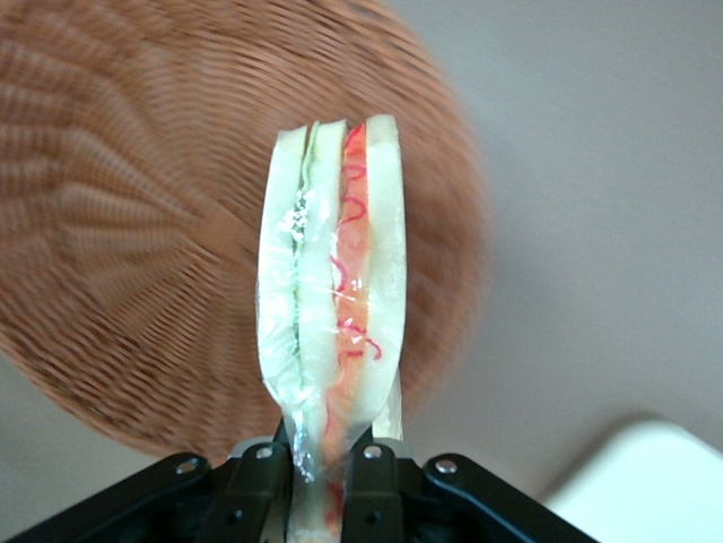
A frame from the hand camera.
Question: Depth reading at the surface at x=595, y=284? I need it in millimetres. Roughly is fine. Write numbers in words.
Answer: Two hundred eighty-one millimetres

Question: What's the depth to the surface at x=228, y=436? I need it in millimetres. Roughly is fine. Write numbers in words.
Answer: Two hundred eighty-eight millimetres

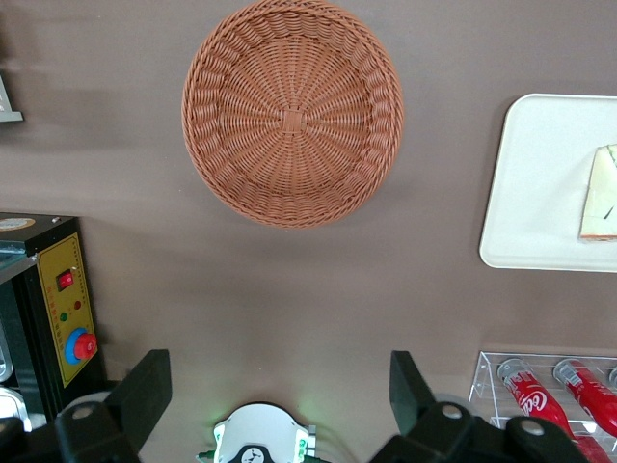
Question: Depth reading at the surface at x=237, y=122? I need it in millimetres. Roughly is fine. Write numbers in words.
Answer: Five hundred forty-three millimetres

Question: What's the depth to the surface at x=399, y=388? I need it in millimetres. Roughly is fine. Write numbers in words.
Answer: One hundred thirty-one millimetres

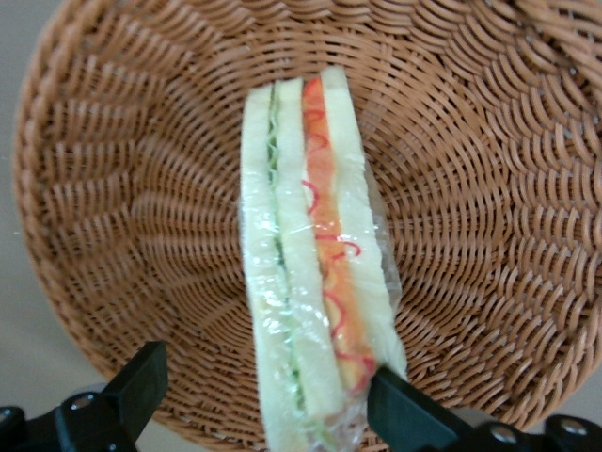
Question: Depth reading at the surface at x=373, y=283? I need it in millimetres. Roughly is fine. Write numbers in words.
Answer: One hundred thirty-four millimetres

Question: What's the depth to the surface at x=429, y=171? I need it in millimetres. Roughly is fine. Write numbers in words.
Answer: One hundred ninety-six millimetres

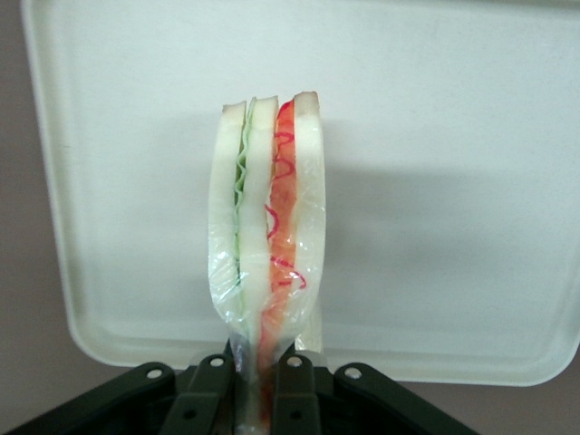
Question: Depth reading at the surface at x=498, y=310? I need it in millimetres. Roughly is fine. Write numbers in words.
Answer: Two hundred sixty-three millimetres

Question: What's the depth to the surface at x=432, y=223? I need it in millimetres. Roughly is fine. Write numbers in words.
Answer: Two hundred forty-one millimetres

